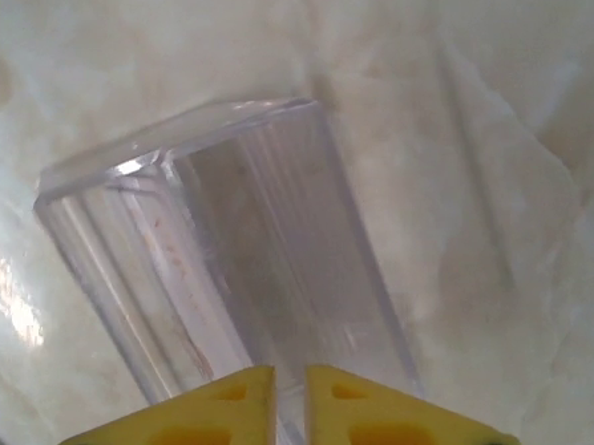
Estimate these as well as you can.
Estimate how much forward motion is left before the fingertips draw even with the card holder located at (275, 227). roughly 81 millimetres
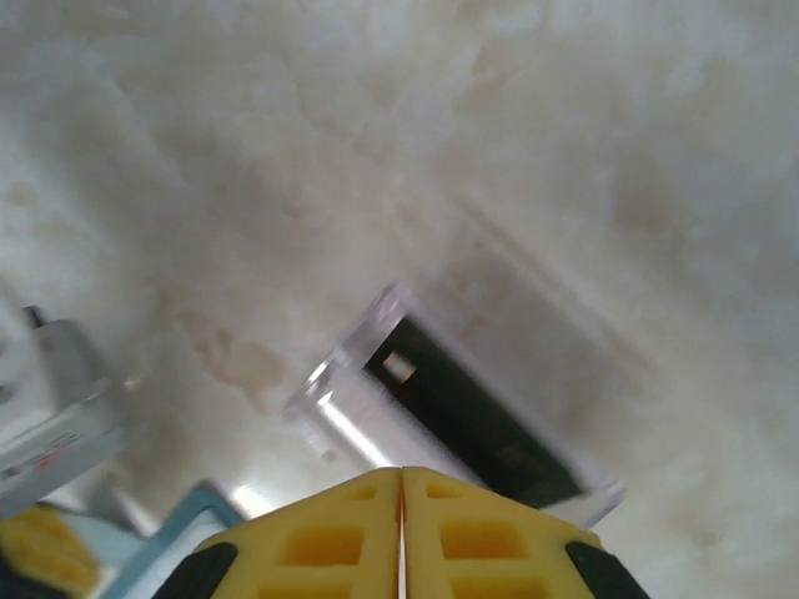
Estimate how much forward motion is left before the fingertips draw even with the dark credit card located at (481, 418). roughly 70 millimetres
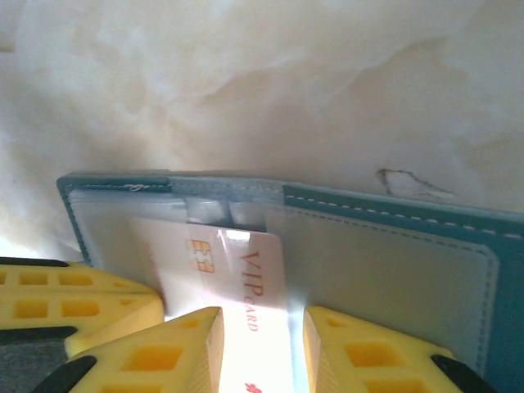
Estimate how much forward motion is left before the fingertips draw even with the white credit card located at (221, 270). roughly 12 millimetres
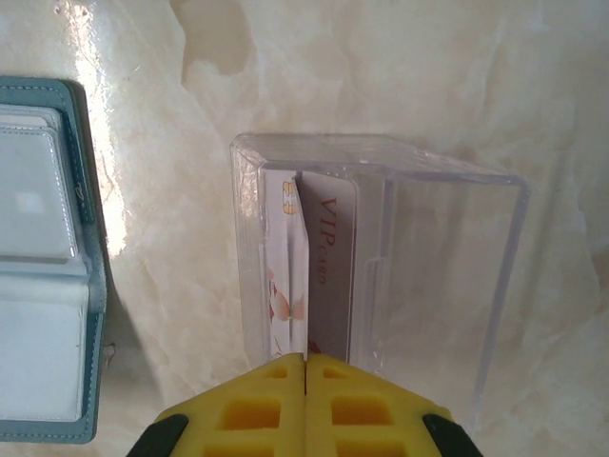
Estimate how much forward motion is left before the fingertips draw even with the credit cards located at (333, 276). roughly 36 millimetres
